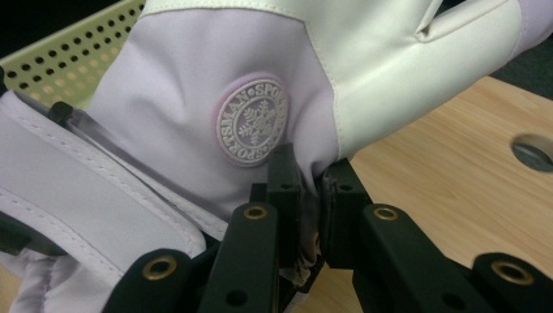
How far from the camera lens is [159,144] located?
0.093 m

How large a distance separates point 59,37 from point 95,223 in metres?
0.335

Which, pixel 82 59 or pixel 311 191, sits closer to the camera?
pixel 311 191

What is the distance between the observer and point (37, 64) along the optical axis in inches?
12.41

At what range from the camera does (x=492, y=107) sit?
0.327 meters

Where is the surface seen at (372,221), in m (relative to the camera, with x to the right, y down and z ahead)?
(0.023, 0.016, 0.069)

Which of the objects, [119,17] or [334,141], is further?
[119,17]

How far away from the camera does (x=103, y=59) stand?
365 mm

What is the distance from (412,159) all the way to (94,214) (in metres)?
0.286

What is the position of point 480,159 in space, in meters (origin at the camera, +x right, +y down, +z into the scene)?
(0.210, 0.004, 0.289)

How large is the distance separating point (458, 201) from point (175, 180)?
0.269 meters

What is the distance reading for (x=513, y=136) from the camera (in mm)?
303

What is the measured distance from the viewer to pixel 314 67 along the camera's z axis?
0.306 ft

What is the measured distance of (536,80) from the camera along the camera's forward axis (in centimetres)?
115.8

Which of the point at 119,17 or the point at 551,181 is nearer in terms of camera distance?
the point at 551,181

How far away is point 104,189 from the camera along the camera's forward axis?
8.8 cm

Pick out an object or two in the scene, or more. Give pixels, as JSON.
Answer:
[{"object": "round embossed badge", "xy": [252, 121]}]

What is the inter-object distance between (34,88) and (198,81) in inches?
13.87
